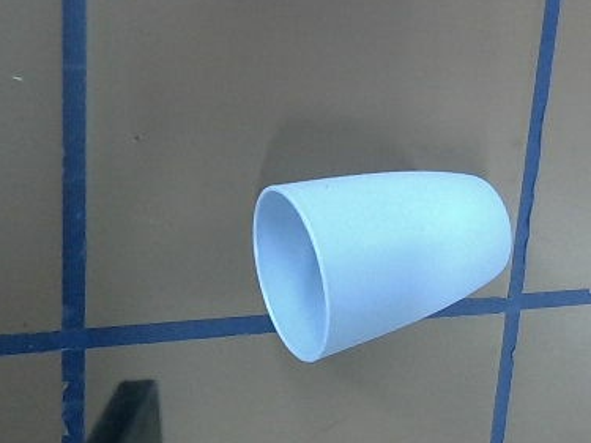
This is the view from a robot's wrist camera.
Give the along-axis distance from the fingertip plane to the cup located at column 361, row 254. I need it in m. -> 0.140 metres
